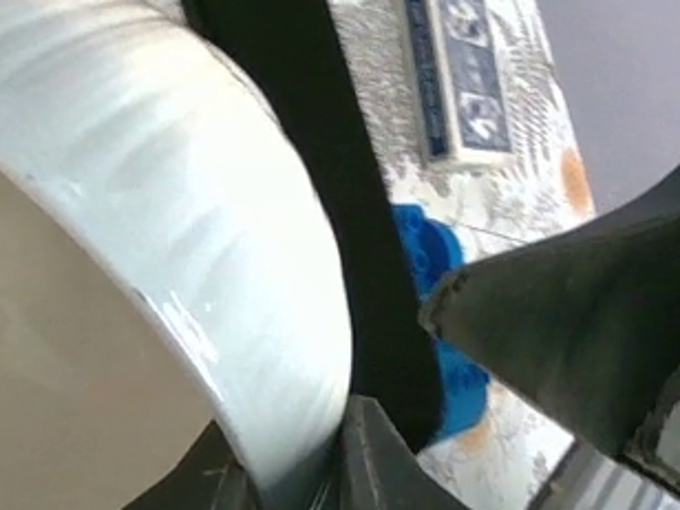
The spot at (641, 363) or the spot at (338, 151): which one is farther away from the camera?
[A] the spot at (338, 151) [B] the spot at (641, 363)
A
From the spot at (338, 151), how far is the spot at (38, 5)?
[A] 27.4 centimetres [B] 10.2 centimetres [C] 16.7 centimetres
C
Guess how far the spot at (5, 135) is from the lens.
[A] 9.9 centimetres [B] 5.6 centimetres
A
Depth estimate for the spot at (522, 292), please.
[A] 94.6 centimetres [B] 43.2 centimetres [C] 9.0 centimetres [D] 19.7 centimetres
D
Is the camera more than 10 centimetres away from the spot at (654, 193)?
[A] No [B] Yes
B
